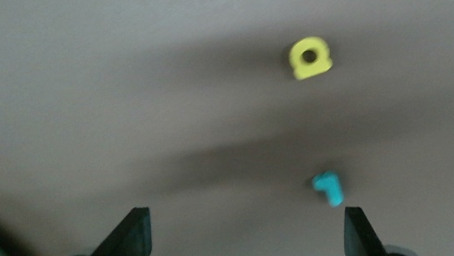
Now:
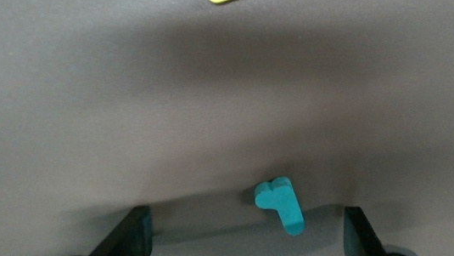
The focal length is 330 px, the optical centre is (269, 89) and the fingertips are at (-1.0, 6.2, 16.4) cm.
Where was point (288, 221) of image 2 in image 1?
[333, 198]
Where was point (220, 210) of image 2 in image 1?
[292, 190]
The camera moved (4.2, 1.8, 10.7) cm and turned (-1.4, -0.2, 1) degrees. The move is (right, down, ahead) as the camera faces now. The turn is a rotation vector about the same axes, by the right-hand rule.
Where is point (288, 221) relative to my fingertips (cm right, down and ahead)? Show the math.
Same point in image 1: (333, 198)
Lens distortion: small
Without the rotation = (333, 198) rotated by (1.4, 0.2, -1) degrees = (336, 188)
Disparity in x = 336 - 288 = 48 px
Pixels from centre = 336 - 269 = 67 px
Depth = (focal length × move right - pixels from centre × move ahead) / disparity = (330 × 4.2 - 67 × 10.7) / 48 = (1386 - 716.9) / 48 = 669.1 / 48 = 13.9 cm
Right of the camera = (x - centre x) × depth / focal length = (288 - 269) × 13.9 / 330 = 0.8 cm
Down from the camera = (y - centre y) × depth / focal length = (221 - 89) × 13.9 / 330 = 5.6 cm
Offset = (right, down, depth) - fingertips = (0.8, 5.6, 13.9) - (-1.0, 6.2, 16.4) = (1.8, -0.6, -2.5) cm
Is that point where the fingertips would close? yes
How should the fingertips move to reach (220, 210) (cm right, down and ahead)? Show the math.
Same point in image 1: (292, 190)
Lens distortion: small
Without the rotation = (292, 190) rotated by (1.4, 0.2, -1) degrees = (295, 181)
Disparity in x = 295 - 220 = 75 px
Pixels from centre = 295 - 269 = 26 px
Depth = (focal length × move right - pixels from centre × move ahead) / disparity = (330 × 4.2 - 26 × 10.7) / 75 = (1386 - 278.2) / 75 = 1107.8 / 75 = 14.8 cm
Right of the camera = (x - centre x) × depth / focal length = (220 - 269) × 14.8 / 330 = -2.2 cm
Down from the camera = (y - centre y) × depth / focal length = (210 - 89) × 14.8 / 330 = 5.4 cm
Offset = (right, down, depth) - fingertips = (-2.2, 5.4, 14.8) - (-1.0, 6.2, 16.4) = (-1.2, -0.8, -1.6) cm
Is that point where the fingertips would close? yes
